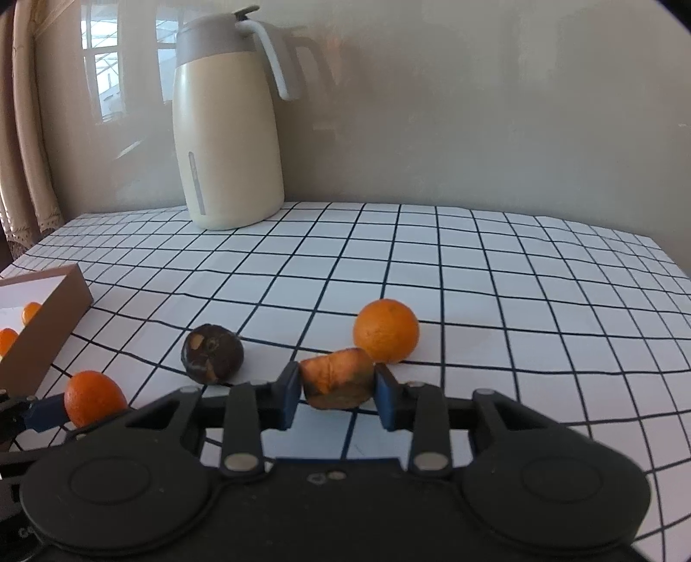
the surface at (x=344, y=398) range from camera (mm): 125
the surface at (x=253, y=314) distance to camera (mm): 241
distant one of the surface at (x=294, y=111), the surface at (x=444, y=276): surface at (x=294, y=111)
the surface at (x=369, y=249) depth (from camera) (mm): 312
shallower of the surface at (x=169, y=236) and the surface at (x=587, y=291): surface at (x=587, y=291)
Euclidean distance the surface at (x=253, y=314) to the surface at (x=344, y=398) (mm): 137
